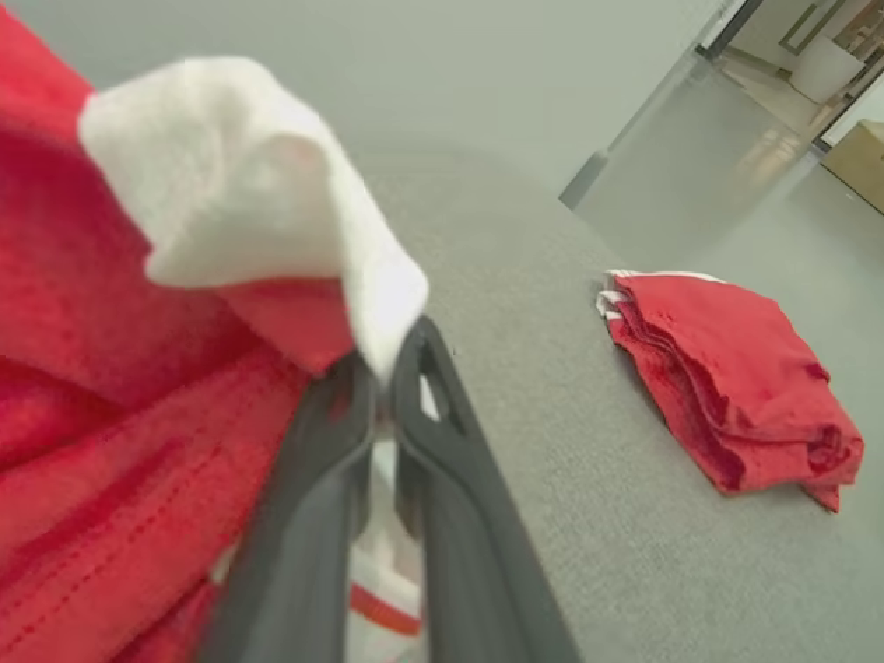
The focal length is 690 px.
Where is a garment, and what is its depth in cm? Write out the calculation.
Location: (733, 372)
Opposite edges: (654, 274), (832, 511)
Apparent size = √((832 − 654)² + (511 − 274)²) = 296 px
Actual size ≈ 17.0 cm
Distance = focal length × actual size / apparent size = 690 × 17.0 / 296 = 39.6 cm
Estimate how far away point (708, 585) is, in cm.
29.4
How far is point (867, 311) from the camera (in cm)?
212.6
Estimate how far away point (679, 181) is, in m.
2.195
